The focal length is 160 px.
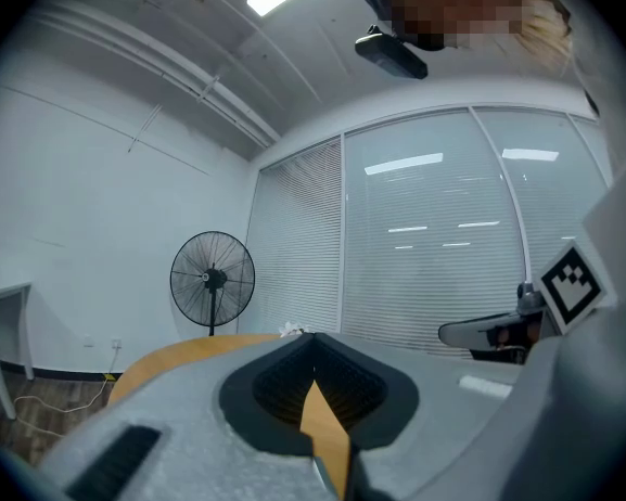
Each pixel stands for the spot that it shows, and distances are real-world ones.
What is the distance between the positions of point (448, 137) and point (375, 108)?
0.732m

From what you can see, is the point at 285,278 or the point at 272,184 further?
the point at 272,184

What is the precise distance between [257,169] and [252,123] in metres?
0.575

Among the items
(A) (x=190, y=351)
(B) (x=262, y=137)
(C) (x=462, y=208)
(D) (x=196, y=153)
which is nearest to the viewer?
(A) (x=190, y=351)

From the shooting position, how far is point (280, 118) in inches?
78.41

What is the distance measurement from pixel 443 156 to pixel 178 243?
2255 mm

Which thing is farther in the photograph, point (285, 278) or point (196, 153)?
point (196, 153)

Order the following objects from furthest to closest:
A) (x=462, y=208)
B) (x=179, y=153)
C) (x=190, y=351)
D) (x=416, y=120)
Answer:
(x=179, y=153) > (x=416, y=120) > (x=462, y=208) > (x=190, y=351)

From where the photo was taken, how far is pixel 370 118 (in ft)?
3.968

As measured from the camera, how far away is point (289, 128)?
5.961 ft

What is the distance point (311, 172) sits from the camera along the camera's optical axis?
1.427 meters

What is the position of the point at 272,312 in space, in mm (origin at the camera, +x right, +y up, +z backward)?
(-336, -523, -1300)

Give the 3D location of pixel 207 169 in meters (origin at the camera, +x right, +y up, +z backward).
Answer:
(-1.191, 0.925, -1.571)

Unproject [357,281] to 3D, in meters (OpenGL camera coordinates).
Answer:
(0.281, -0.195, -1.005)

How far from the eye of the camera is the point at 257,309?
140.1 cm

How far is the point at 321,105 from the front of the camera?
161.1cm

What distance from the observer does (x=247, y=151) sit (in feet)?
6.757

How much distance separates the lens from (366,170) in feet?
3.738

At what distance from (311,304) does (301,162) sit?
135.1 cm

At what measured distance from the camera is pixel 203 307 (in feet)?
3.854

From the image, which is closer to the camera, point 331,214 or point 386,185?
point 386,185

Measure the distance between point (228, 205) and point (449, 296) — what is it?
2148mm

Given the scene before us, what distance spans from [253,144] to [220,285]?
2093 millimetres
